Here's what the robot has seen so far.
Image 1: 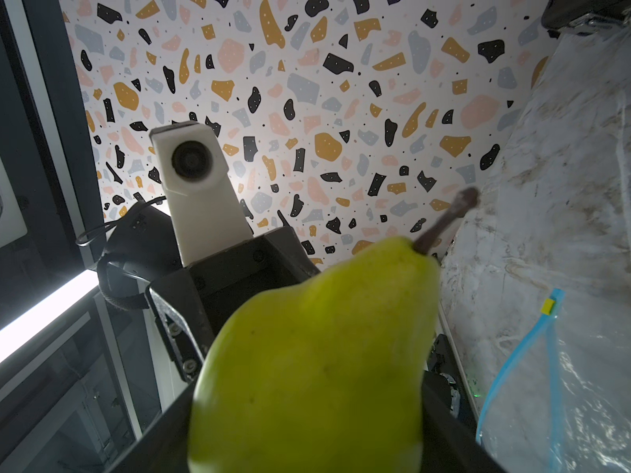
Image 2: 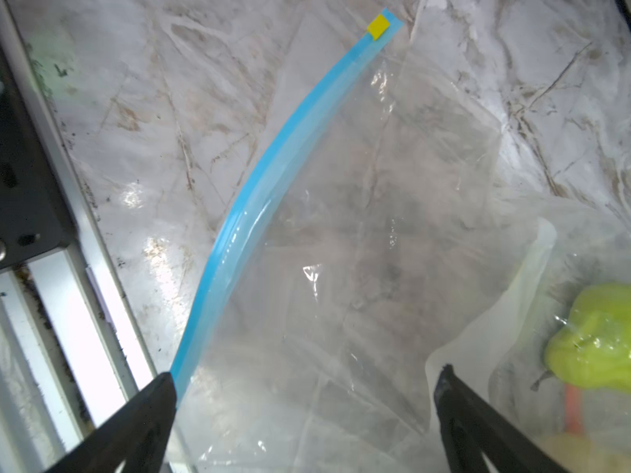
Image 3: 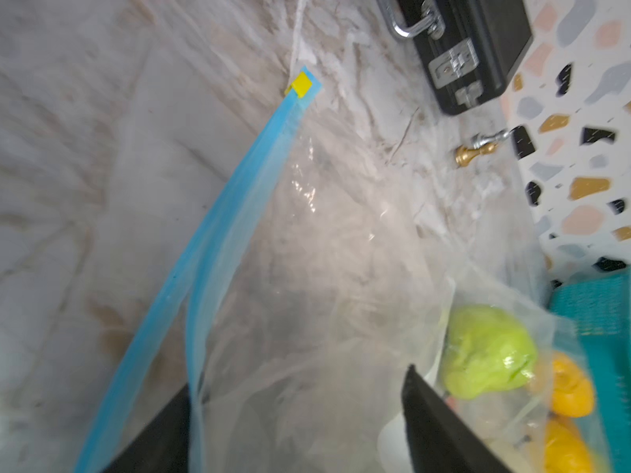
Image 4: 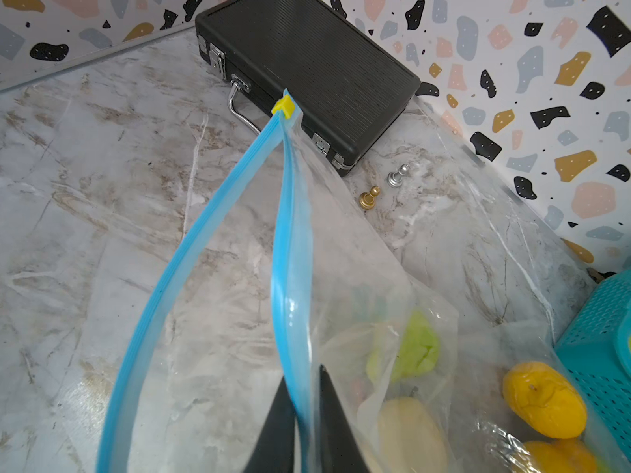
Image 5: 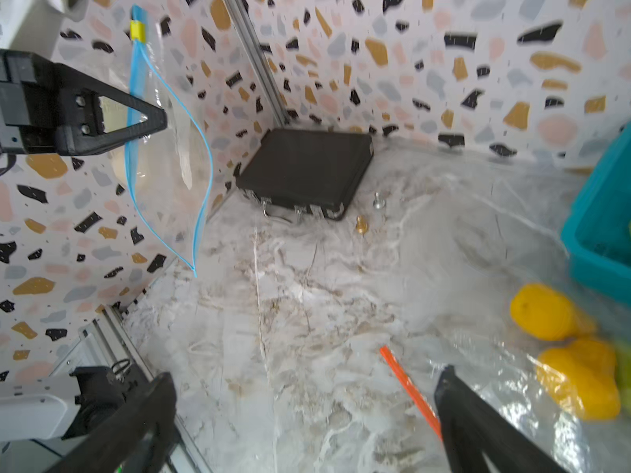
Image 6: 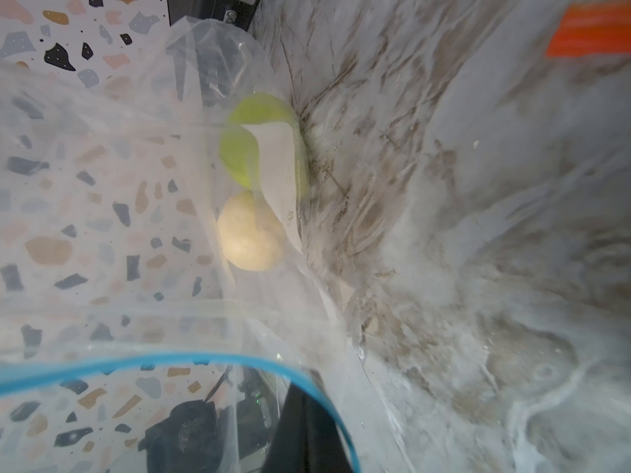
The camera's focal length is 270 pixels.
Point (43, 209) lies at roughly 46.3 cm from the camera.
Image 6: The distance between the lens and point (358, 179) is 18.6 cm.
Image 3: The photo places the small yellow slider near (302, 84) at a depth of 19.0 cm.
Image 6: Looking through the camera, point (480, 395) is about 13.2 cm away.
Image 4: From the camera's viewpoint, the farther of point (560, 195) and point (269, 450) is point (560, 195).
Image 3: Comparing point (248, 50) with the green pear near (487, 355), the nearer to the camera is point (248, 50).
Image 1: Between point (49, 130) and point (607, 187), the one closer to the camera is point (607, 187).
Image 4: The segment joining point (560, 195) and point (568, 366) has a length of 25.9 cm.
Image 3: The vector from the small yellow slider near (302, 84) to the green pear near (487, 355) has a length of 25.5 cm.
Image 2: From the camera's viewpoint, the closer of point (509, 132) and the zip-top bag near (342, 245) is the zip-top bag near (342, 245).
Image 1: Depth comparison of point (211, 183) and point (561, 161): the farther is point (561, 161).
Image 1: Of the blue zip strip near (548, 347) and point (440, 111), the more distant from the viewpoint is point (440, 111).
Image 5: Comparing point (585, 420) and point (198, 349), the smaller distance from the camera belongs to point (585, 420).
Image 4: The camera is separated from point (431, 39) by 47.1 cm.
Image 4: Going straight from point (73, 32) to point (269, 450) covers 60.2 cm.
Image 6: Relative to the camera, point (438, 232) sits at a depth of 14.1 cm.
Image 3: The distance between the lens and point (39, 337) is 9.6 cm.
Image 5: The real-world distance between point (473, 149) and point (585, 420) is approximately 46.5 cm.
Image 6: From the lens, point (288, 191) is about 22.5 cm away.
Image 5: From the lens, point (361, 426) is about 38.6 cm away.
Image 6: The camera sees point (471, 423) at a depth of 13.6 cm.
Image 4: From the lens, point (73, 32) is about 39.5 cm away.
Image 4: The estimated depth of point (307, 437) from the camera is 7.5 cm.
